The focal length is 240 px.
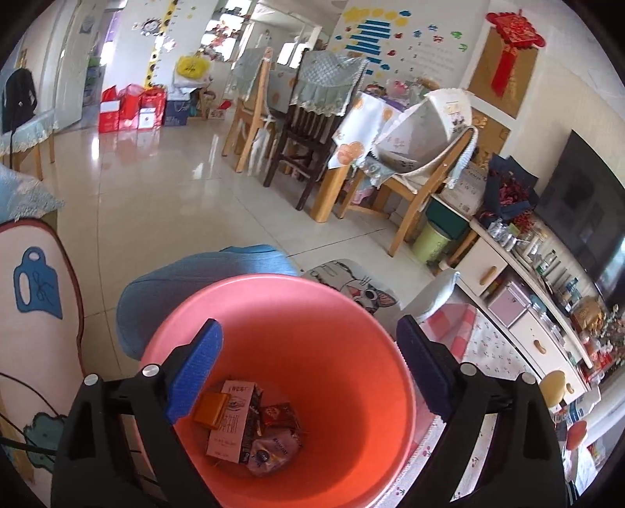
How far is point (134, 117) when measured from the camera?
5.515 feet

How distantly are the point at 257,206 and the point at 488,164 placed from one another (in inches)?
56.07

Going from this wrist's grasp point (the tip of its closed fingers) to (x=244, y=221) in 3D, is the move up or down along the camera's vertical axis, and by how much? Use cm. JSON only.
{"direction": "up", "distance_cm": 20.8}

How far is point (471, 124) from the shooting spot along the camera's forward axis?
0.944 metres

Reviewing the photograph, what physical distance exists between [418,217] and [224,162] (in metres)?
1.505

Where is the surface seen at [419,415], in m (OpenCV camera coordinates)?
(0.125, 0.182, 0.205)

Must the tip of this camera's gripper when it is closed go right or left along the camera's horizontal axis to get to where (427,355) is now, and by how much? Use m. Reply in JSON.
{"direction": "right", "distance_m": 0.046}

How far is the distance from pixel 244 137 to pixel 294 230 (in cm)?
89.5

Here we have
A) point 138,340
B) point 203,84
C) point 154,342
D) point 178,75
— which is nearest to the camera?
point 154,342

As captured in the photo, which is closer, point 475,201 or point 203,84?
point 475,201

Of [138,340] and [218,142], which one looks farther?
[218,142]

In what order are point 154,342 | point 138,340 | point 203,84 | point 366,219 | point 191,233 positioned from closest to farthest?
1. point 154,342
2. point 138,340
3. point 191,233
4. point 366,219
5. point 203,84

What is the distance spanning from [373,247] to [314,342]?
123.0 cm

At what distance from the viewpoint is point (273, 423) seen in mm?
295

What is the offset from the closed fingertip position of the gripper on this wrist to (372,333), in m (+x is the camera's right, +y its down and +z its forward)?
(0.062, 0.040, 0.087)

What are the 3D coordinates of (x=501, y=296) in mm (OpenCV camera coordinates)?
(1131, 240, 1054)

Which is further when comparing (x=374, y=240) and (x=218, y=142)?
(x=218, y=142)

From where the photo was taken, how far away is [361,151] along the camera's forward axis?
3.668 ft

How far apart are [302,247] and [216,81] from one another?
2.731 metres

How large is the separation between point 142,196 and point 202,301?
4.235 feet

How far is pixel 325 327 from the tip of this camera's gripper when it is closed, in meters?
0.119

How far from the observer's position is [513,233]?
3.523 ft

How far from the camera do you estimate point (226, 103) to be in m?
2.723

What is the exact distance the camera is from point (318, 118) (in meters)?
1.124

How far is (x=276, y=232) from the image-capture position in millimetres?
1210

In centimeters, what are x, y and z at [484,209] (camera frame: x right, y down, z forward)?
(110.5, -29.0, 118.8)

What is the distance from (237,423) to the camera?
25.6cm
